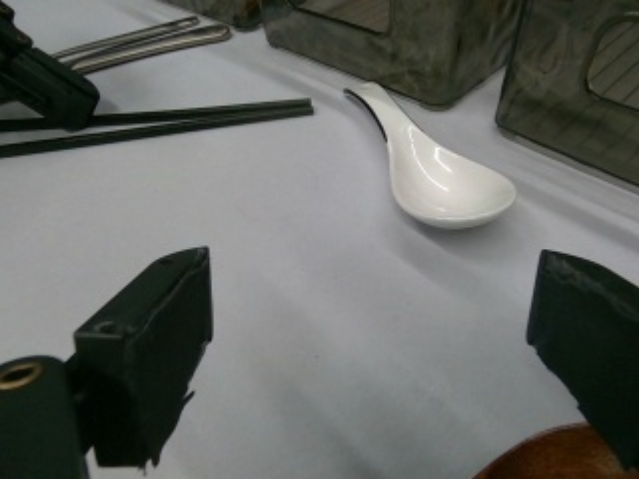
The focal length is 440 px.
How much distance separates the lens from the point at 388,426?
0.408ft

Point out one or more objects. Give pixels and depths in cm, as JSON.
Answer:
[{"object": "white spoon", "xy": [444, 180], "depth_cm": 17.5}, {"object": "brown utensil", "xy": [552, 458], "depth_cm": 10.4}]

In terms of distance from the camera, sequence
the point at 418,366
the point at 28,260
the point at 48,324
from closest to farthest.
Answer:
the point at 418,366, the point at 48,324, the point at 28,260

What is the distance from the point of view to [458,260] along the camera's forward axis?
16.1 cm

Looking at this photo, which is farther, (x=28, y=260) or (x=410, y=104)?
(x=410, y=104)

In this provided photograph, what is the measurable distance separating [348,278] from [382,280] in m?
0.013

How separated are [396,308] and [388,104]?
10.8 cm

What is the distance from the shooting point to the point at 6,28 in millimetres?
226

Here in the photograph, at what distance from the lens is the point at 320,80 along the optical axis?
259 millimetres

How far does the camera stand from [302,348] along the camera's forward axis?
5.69 inches

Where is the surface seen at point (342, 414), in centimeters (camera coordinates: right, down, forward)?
(0.7, 5.2, 12.8)

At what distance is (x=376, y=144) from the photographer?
21.2 centimetres

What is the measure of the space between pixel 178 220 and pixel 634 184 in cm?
19.1

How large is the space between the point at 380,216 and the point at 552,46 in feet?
0.305

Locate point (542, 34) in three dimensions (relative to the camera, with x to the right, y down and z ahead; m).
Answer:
(0.087, -0.080, 0.166)

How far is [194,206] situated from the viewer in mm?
198

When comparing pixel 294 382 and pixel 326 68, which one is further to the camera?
pixel 326 68

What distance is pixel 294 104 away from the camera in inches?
9.39
